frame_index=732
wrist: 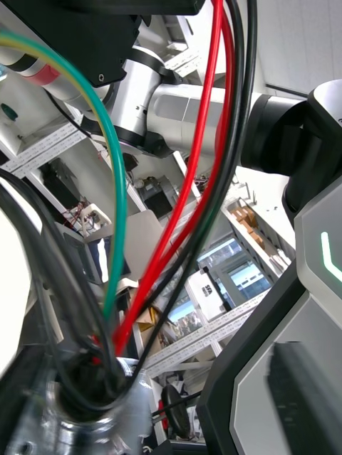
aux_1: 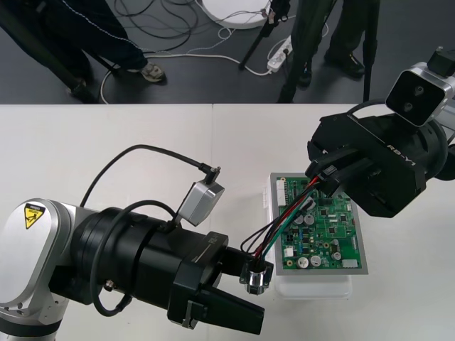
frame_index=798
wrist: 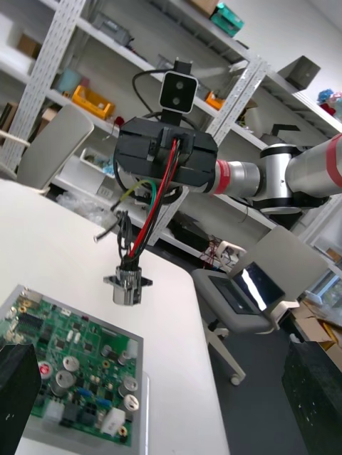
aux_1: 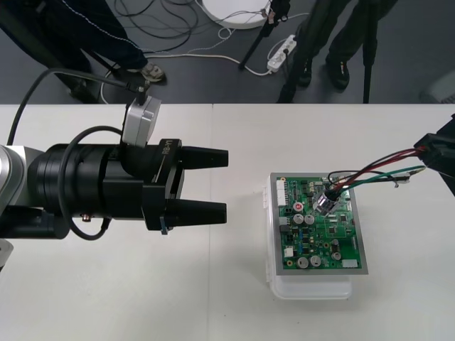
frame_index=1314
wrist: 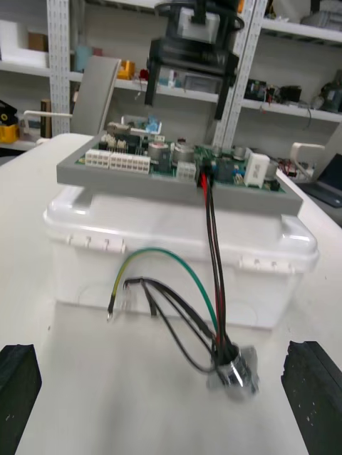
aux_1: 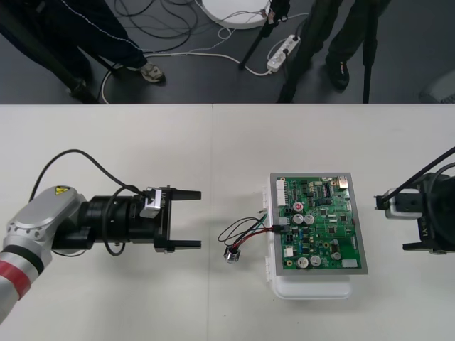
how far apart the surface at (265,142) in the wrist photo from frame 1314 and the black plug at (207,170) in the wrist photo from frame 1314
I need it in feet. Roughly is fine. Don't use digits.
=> ten feet
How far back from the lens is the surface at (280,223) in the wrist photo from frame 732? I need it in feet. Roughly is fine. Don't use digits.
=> twelve feet
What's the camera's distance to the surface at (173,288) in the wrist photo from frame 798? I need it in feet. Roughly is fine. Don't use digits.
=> three feet
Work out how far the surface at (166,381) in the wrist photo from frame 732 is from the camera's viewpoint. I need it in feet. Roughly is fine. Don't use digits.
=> eleven feet
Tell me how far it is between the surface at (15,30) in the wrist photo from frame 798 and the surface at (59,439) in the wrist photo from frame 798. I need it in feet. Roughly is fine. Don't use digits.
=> ten feet
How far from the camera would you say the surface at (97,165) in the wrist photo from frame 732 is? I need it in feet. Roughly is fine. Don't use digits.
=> nine feet
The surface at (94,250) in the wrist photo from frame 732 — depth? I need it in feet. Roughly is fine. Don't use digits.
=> six feet
